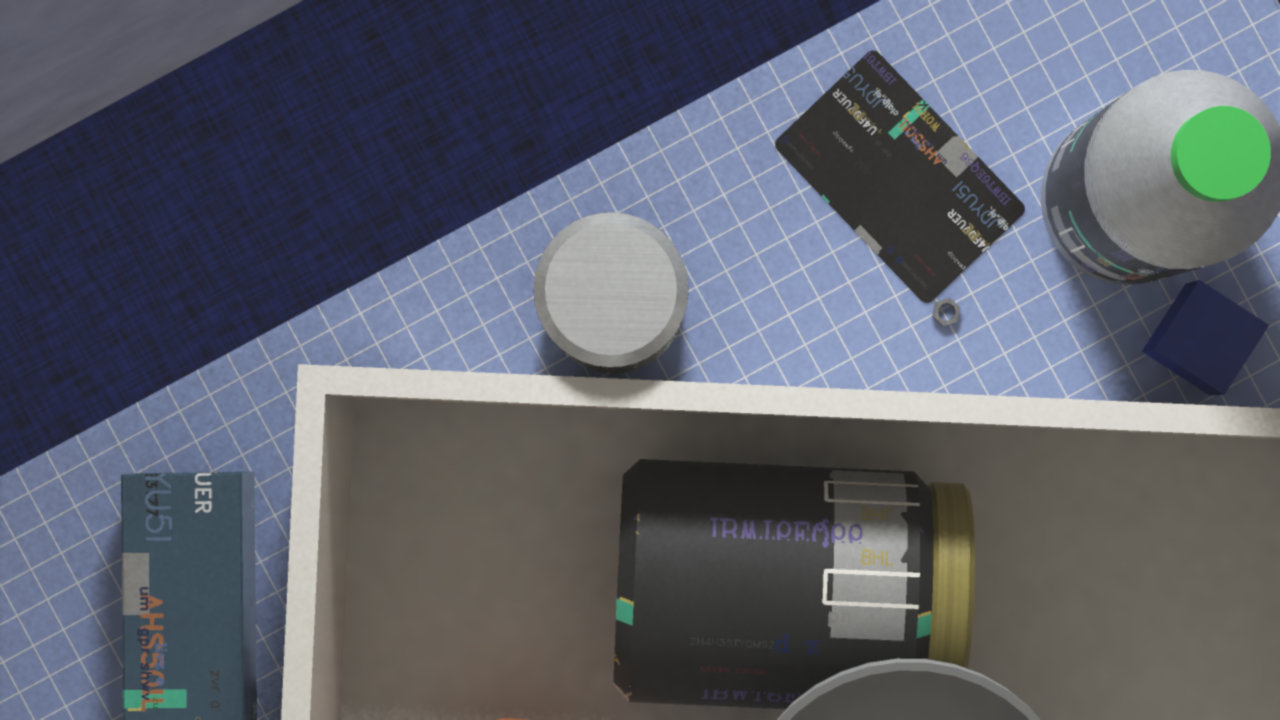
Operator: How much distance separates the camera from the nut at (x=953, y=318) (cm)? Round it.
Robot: about 123 cm
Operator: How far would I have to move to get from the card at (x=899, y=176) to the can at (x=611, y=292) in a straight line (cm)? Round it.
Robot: about 18 cm
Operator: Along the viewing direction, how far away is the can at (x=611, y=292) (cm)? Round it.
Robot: about 110 cm
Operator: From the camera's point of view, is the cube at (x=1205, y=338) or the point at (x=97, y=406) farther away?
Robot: the point at (x=97, y=406)
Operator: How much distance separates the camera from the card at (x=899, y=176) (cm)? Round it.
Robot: about 124 cm
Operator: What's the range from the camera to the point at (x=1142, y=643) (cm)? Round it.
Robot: about 123 cm
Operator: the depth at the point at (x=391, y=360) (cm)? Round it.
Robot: about 123 cm
